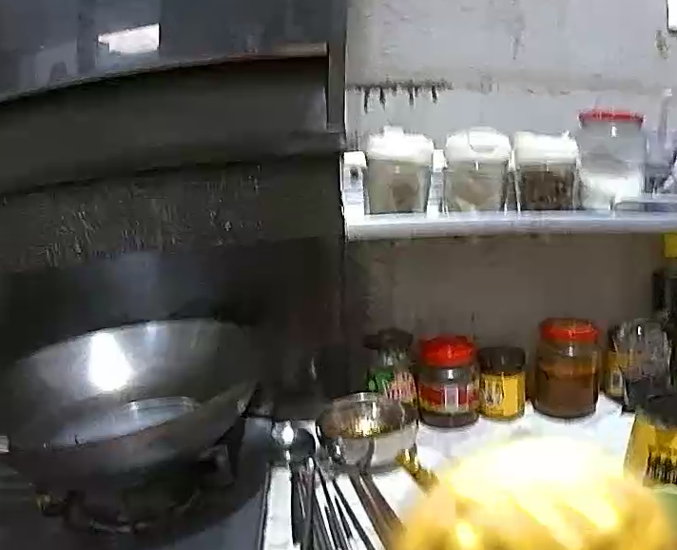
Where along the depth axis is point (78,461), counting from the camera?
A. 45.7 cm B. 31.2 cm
A
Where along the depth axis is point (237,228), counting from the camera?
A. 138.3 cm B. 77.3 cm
B
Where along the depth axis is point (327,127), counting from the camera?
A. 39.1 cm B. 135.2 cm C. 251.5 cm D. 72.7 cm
D
